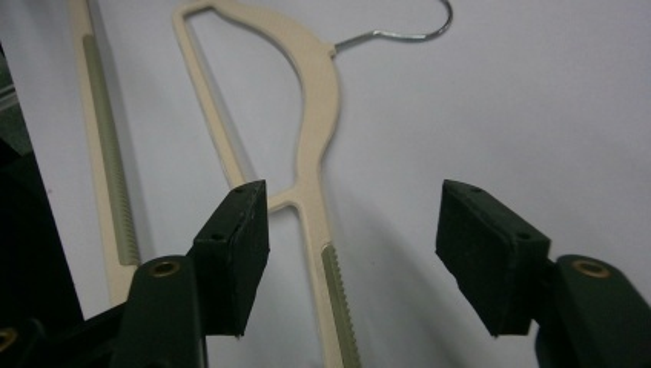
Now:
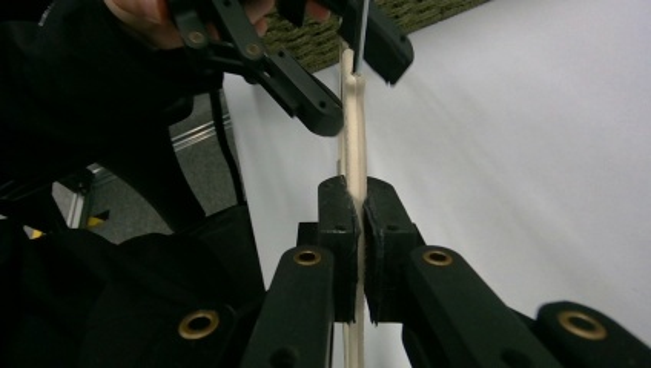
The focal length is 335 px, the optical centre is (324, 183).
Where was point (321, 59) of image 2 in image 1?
out of view
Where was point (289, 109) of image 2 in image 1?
moved
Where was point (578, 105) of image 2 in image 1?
out of view
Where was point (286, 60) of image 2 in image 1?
moved
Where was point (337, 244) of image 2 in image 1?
on the gripper
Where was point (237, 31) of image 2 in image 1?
moved
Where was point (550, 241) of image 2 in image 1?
[378, 56]
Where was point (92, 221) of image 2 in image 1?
out of view
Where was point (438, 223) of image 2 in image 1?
[261, 58]
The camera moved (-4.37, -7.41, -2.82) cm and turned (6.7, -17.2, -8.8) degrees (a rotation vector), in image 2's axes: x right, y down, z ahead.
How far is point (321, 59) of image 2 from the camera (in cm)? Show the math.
In image 1: out of view, so can't triangulate
Depth ≈ 34.4 cm
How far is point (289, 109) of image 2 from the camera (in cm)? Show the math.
In image 1: it moved, so can't triangulate
Depth ≈ 14.4 cm
